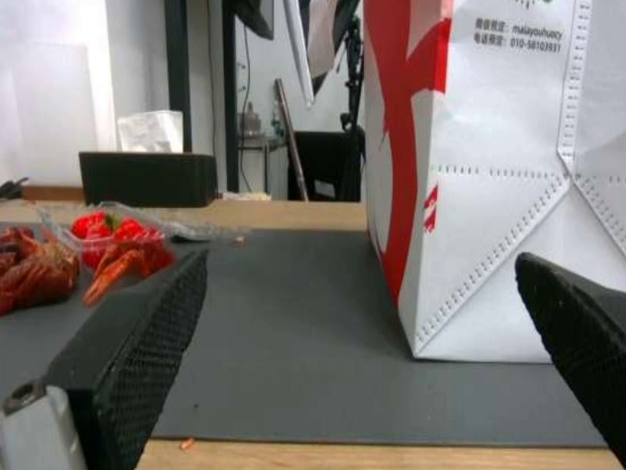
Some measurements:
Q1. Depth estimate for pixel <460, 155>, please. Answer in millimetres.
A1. 223 millimetres

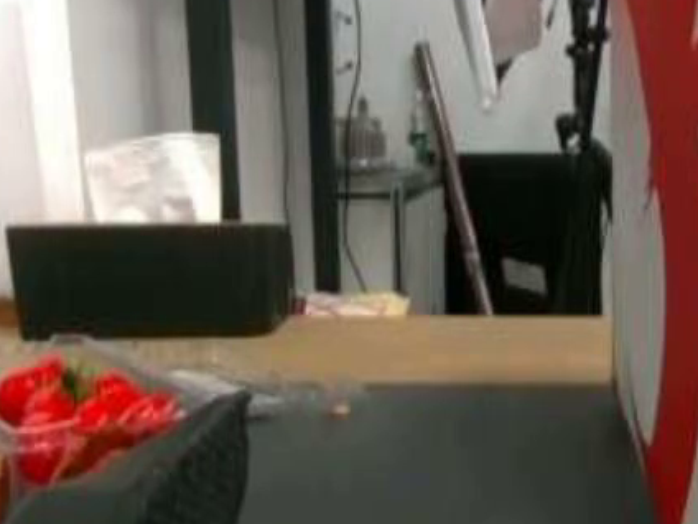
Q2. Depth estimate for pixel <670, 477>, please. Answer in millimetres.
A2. 274 millimetres

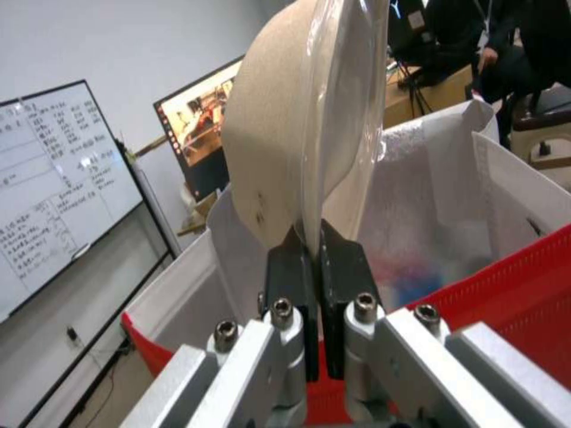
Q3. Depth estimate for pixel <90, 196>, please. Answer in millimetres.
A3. 2228 millimetres

